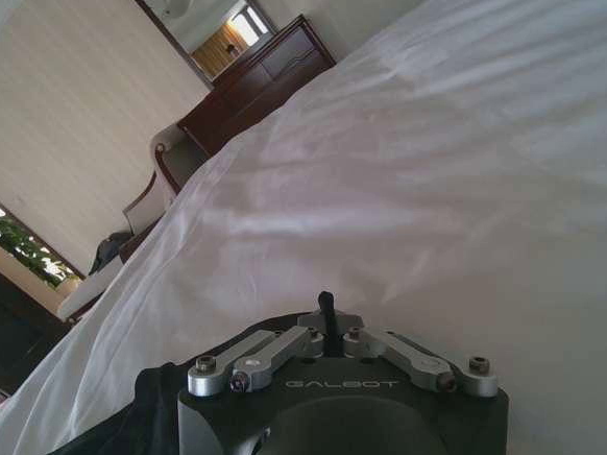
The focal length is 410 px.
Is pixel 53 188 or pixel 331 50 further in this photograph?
pixel 53 188

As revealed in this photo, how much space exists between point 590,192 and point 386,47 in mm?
732

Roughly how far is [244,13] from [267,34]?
0.730 ft

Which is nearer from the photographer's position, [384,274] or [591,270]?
[591,270]

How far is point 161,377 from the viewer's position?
290 mm

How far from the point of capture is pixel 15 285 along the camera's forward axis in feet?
14.353

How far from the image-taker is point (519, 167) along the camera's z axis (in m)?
0.225

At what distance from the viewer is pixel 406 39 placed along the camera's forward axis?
0.703 m

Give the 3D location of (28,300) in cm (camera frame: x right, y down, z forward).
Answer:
(-296.4, 78.4, 440.0)

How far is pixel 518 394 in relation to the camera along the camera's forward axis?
0.131m

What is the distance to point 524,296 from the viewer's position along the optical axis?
158mm

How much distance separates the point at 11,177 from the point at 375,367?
14.855ft

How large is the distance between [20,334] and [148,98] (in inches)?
112.20

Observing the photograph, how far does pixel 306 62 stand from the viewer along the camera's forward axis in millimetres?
2726

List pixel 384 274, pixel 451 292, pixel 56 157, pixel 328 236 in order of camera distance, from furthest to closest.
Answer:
pixel 56 157, pixel 328 236, pixel 384 274, pixel 451 292

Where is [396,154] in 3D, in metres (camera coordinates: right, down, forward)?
(0.081, -0.062, 0.351)

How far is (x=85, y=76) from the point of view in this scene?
3304 millimetres

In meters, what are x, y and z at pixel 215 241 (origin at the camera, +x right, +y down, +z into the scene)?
(-0.108, 0.017, 0.504)

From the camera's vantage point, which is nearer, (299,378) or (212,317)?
(299,378)

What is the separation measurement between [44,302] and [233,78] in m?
3.520

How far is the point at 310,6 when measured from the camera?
9.785 feet

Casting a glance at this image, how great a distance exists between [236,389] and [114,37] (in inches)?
145.48

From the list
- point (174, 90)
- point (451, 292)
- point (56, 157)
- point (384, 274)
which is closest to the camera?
point (451, 292)
